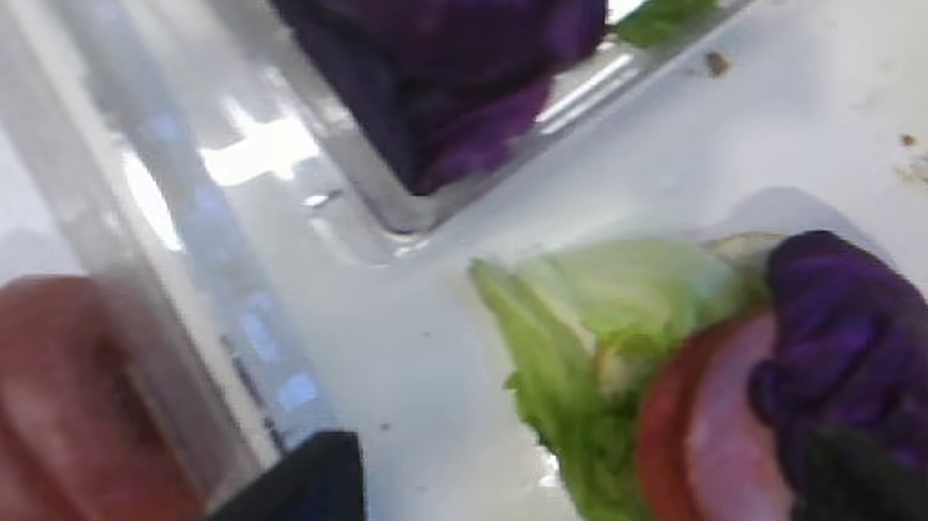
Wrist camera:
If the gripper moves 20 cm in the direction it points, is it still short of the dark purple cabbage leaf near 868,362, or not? No
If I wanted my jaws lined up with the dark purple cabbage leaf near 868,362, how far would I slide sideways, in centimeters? 6.8 cm right
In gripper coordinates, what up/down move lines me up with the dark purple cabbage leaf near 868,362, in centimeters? 2.3 cm down
